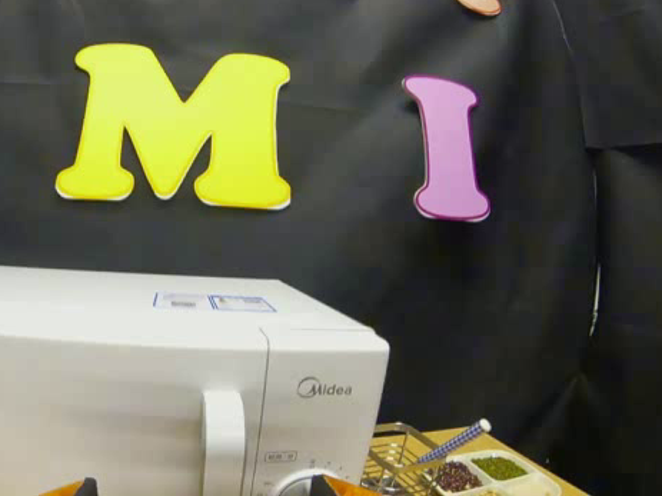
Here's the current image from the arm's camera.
**How far is the surface at column 445, row 213 from me, looking through this camera?**
73.7 cm

**Give the depth of the surface at column 33, row 205 relative to the camera.**
52.2 cm

**What's the camera's distance to the surface at column 199, row 269?**
60.4 cm

**Check which of the surface at column 316, row 180 and the surface at column 521, row 312 is farther from the camera.**
the surface at column 521, row 312

